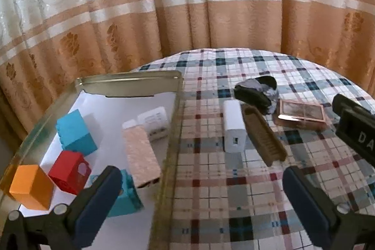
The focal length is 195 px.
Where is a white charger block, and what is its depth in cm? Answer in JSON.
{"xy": [234, 128], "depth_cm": 20.1}
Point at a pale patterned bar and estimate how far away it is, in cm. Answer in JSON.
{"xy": [140, 157], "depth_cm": 16.3}
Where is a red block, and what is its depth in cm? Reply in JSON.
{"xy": [70, 175], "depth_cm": 15.8}
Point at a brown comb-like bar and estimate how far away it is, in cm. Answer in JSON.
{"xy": [266, 136], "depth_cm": 22.2}
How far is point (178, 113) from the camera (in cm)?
22.7
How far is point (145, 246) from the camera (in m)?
0.134
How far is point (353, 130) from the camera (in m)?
0.092
